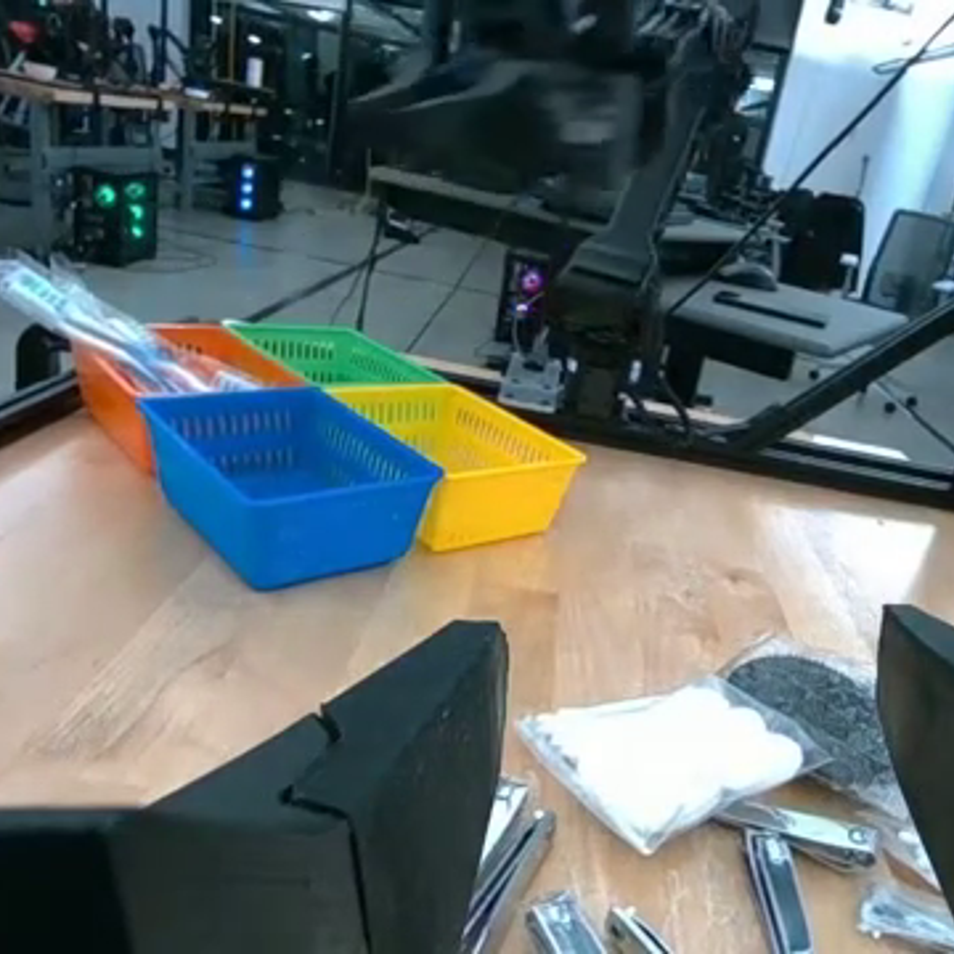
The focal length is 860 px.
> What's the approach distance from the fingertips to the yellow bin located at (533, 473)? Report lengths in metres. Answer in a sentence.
Only counting the approach direction, the yellow bin located at (533, 473) is forward of the fingertip plane by 0.397 m.
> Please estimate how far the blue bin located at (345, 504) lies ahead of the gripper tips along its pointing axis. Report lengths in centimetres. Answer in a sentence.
Counting only the direction the gripper points, the blue bin located at (345, 504) is ahead of the jaw tips by 31.1 cm.
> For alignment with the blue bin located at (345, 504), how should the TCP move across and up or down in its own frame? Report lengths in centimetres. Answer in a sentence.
The sideways and vertical offset from the gripper's axis to the blue bin located at (345, 504) is 14.5 cm left and 10.3 cm down.
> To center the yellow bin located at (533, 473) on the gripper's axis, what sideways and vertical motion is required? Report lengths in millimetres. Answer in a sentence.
The sideways and vertical offset from the gripper's axis to the yellow bin located at (533, 473) is 57 mm left and 115 mm down.
